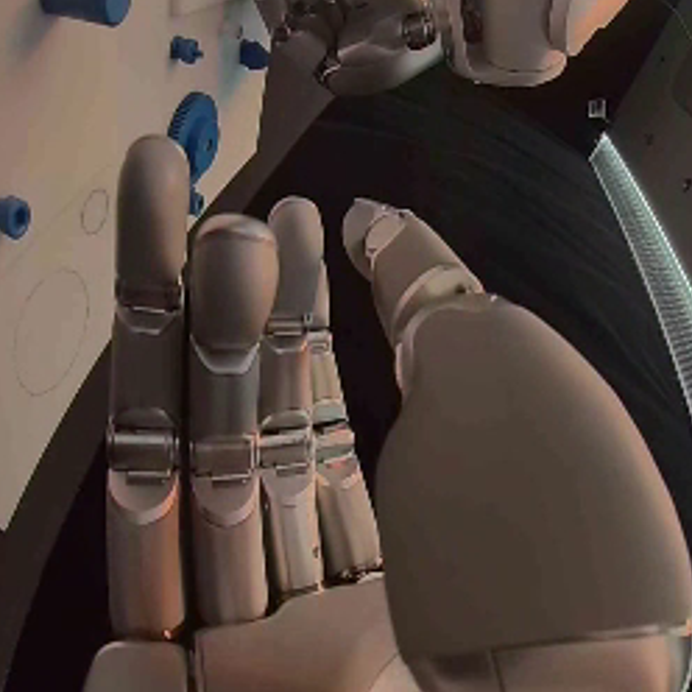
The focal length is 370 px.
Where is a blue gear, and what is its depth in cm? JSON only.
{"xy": [193, 126], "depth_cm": 23.3}
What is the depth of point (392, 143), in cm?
147.0
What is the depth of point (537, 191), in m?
1.730
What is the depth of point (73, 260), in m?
0.170
